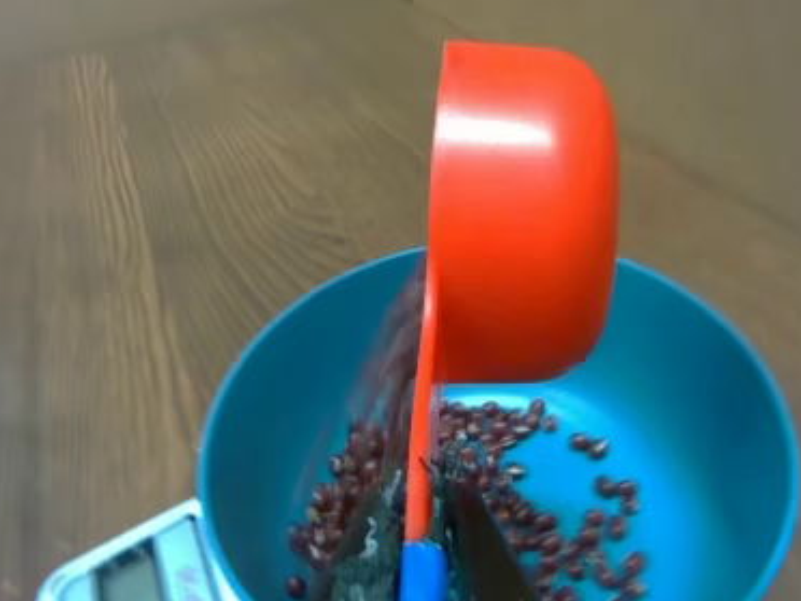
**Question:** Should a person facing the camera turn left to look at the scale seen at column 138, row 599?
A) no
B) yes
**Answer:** A

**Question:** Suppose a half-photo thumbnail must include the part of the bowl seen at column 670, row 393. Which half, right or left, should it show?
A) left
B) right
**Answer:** B

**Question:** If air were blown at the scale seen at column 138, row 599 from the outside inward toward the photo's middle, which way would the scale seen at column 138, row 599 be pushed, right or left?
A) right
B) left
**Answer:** A

